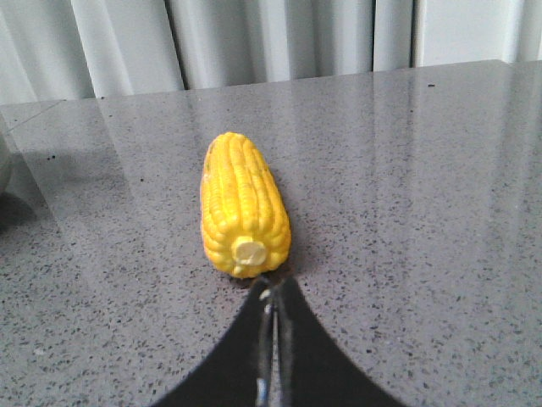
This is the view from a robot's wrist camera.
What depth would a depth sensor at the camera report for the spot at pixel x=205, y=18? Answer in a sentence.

The distance from the camera to the spot at pixel x=205, y=18 is 62.0 cm.

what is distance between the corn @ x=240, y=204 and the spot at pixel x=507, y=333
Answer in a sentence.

A string stretched from the corn @ x=240, y=204 to the spot at pixel x=507, y=333 would measure 14.0 cm.

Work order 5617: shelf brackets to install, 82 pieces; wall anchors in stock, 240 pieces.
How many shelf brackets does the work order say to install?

82 pieces

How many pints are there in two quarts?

Four pints

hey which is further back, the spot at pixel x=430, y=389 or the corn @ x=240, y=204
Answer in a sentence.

Between the spot at pixel x=430, y=389 and the corn @ x=240, y=204, the greater distance from the camera belongs to the corn @ x=240, y=204.

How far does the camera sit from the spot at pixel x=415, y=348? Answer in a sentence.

The z-distance from the camera to the spot at pixel x=415, y=348 is 18.7 cm.

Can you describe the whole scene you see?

A yellow ear of corn lies on a grey speckled countertop, with one end facing me. Behind the counter there is a pale, vertically folded backdrop that looks like a curtain, and part of a rounded object shows at the left edge. The dark, blurry tip of my gripper is at the bottom.

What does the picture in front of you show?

It shows a yellow corn cob, possibly a toy one, lying on a grey speckled surface, with a dark gripper tip at the bottom of the view.

